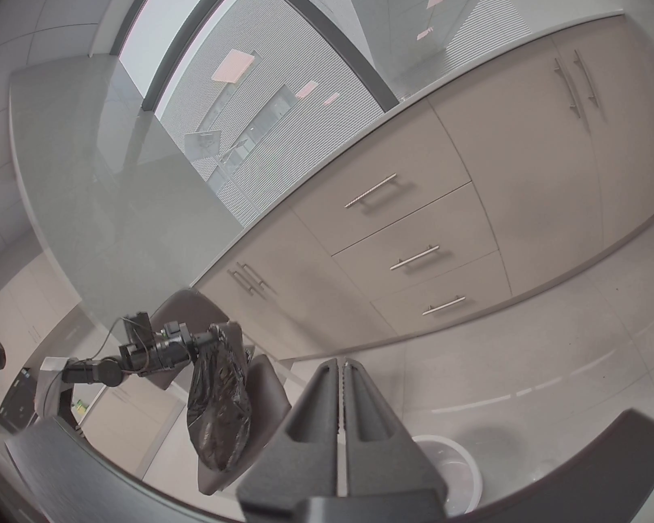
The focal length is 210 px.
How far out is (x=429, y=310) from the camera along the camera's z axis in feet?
2.158

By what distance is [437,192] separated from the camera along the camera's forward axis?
0.452m

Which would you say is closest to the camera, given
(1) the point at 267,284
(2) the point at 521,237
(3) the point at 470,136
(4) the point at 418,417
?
(3) the point at 470,136

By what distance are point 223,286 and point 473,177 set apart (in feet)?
3.423

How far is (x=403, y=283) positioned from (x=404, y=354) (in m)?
0.399

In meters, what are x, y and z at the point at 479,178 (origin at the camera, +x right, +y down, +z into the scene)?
(0.357, -0.192, 0.397)

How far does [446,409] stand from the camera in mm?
543

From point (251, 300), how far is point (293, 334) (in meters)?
0.268

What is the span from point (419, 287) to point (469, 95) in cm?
54.4

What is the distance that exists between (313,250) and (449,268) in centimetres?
42.1

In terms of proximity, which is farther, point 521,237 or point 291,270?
point 291,270

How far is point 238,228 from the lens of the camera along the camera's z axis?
139.6 centimetres

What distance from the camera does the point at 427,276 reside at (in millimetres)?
601

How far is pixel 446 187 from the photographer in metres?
0.437

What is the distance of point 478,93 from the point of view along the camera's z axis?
293mm

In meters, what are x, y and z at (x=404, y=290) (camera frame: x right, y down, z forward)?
(0.251, 0.095, 0.656)

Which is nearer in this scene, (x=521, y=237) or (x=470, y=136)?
(x=470, y=136)

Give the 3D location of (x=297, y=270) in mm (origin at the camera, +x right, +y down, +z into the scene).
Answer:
(-103, 31, 736)

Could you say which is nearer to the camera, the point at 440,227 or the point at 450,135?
the point at 450,135

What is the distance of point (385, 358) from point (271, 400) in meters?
0.587

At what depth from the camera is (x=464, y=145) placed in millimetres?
367

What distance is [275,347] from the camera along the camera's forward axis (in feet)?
3.754

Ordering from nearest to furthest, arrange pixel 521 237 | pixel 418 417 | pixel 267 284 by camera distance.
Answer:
pixel 521 237 < pixel 418 417 < pixel 267 284
